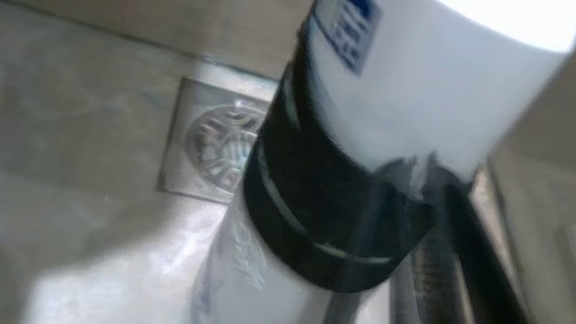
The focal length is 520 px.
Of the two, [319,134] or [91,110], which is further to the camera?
[91,110]

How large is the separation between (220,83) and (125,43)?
0.229ft

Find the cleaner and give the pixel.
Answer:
[402,65]

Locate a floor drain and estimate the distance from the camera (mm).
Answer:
[222,141], 368 mm

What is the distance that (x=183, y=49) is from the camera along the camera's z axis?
40.1 cm

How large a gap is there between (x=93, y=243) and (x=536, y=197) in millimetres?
322

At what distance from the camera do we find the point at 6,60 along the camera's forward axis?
1.161ft

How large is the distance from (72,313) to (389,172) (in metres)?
0.21

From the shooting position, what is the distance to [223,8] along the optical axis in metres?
0.37

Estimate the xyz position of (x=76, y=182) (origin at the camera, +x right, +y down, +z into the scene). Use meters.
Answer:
(-0.118, 0.012, 0.315)

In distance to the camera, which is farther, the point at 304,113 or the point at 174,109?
the point at 174,109

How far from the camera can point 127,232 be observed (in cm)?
30.4

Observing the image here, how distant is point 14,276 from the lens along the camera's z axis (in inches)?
10.63

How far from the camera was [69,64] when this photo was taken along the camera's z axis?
368 millimetres

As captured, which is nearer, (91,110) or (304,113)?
(304,113)

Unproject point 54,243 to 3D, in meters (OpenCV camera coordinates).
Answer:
(-0.120, 0.043, 0.287)

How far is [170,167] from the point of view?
0.34m

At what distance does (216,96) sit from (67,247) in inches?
6.00

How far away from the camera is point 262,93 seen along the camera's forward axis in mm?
406
